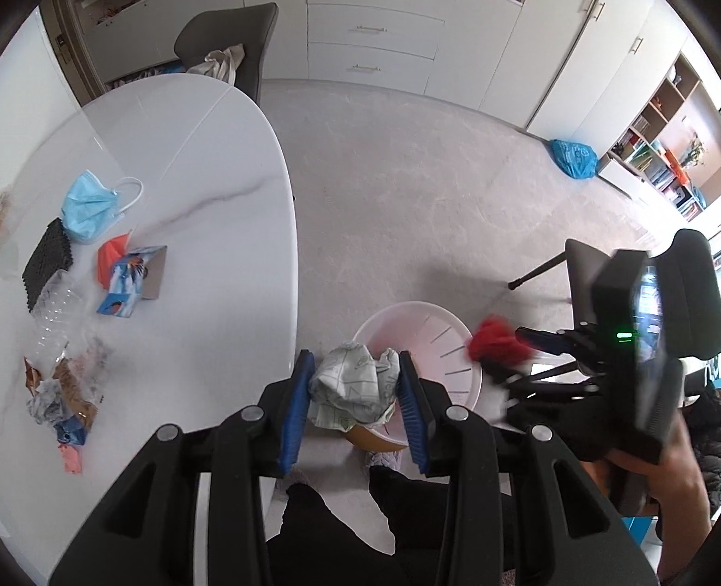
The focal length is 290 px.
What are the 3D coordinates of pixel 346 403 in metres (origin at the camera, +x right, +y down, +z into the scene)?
(-0.005, 0.040, 0.098)

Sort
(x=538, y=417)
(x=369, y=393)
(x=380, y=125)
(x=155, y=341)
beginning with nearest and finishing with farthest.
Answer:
(x=369, y=393) → (x=538, y=417) → (x=155, y=341) → (x=380, y=125)

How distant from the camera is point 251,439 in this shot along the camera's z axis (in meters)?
0.066

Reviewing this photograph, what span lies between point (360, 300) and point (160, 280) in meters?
0.830

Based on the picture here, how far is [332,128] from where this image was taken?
4.524ft

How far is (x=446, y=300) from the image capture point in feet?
3.564

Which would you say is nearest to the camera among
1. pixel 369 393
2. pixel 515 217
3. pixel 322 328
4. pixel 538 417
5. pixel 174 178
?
pixel 369 393

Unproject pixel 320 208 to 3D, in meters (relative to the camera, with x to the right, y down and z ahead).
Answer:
(-0.172, -0.360, 1.177)

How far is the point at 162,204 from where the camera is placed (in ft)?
0.924

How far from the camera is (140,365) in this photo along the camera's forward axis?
21.7cm

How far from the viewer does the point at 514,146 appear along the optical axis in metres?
1.534

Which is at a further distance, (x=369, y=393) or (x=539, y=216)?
(x=539, y=216)

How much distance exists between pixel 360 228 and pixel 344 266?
0.189 m

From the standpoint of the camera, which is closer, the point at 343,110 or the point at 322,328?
the point at 322,328

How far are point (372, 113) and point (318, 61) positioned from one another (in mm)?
550

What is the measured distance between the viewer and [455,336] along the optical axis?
0.520 m

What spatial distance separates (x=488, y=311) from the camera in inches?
42.90

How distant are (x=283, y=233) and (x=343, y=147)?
1.251 meters

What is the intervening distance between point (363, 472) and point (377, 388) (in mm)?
932

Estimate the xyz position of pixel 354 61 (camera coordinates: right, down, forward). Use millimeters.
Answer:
(-29, -1463, 1369)

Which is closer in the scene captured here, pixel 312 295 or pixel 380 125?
pixel 312 295

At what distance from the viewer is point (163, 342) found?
0.751ft

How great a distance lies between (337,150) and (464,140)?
790mm
